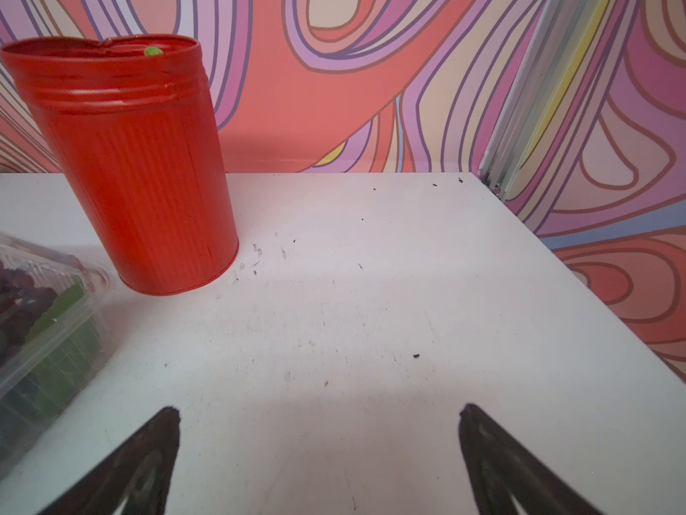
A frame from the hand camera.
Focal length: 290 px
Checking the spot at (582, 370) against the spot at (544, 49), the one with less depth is the spot at (582, 370).
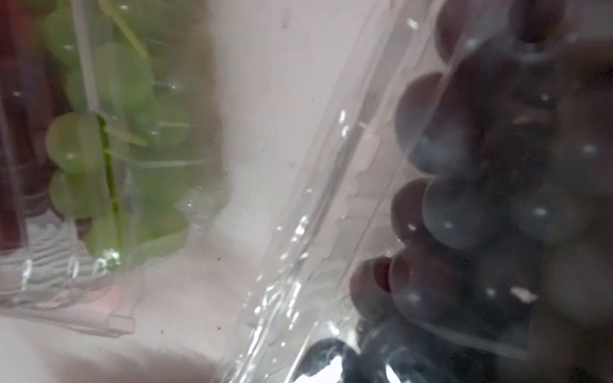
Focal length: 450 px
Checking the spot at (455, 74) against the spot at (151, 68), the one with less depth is the spot at (455, 74).
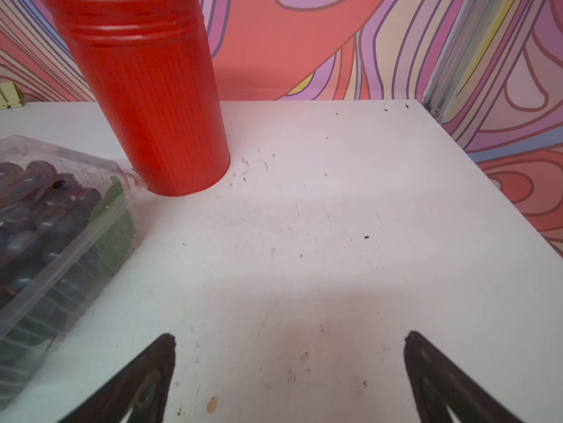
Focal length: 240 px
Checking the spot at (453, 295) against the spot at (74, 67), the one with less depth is the spot at (453, 295).
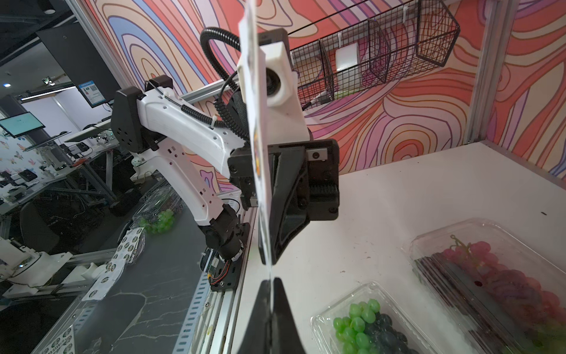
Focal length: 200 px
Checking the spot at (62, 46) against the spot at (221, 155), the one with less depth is the spot at (221, 155).
